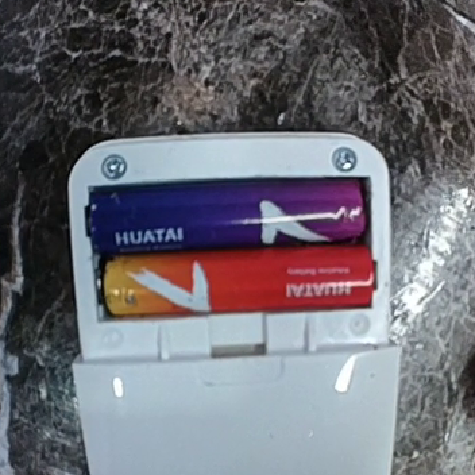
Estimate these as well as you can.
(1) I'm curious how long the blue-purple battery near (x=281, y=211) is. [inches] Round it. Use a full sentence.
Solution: At full length, the blue-purple battery near (x=281, y=211) measures close to 2 in.
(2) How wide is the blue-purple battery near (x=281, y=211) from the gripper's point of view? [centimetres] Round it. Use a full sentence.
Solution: For the blue-purple battery near (x=281, y=211), the width is 1 cm.
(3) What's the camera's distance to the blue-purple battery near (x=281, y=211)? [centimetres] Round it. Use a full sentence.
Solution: The camera is separated from the blue-purple battery near (x=281, y=211) by 7 cm.
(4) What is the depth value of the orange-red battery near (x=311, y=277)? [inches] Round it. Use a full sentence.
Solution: From the lens, the orange-red battery near (x=311, y=277) is about 3 in away.
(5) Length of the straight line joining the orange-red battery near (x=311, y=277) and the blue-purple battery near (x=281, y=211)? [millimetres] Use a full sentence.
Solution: The straight-line distance between the orange-red battery near (x=311, y=277) and the blue-purple battery near (x=281, y=211) is 11 mm.
